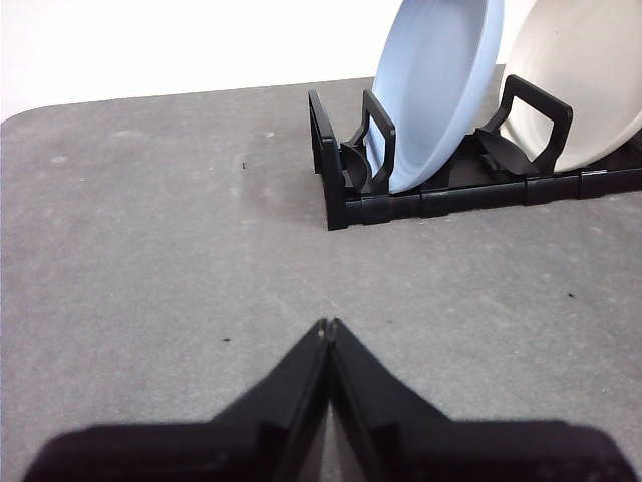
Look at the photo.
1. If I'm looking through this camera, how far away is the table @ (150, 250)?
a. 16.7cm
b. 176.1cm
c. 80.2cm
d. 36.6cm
d
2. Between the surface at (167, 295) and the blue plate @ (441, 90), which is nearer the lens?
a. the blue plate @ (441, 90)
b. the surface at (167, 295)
b
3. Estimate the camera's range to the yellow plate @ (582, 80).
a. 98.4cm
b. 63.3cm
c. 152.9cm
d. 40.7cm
d
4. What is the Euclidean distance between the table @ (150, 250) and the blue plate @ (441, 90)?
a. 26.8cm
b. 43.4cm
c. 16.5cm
a
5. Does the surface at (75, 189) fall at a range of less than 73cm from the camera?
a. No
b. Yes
b
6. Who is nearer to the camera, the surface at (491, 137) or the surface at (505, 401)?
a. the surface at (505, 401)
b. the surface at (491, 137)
a
